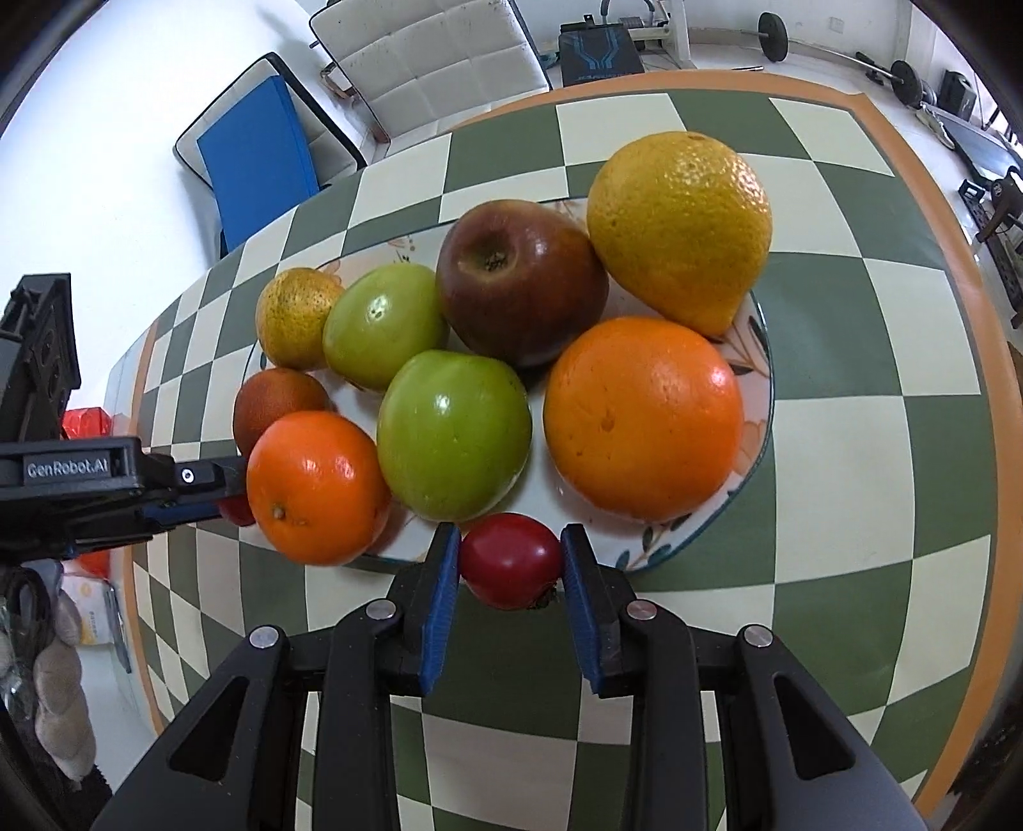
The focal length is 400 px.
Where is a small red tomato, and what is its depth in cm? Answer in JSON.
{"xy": [507, 560], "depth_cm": 10.4}
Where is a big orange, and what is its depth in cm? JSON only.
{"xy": [642, 416], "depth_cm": 9.9}
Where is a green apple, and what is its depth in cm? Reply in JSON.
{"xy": [454, 435], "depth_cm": 12.1}
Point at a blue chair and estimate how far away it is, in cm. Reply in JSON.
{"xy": [255, 160], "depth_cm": 59.3}
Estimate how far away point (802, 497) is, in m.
0.130
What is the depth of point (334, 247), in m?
0.249
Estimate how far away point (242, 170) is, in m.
0.607
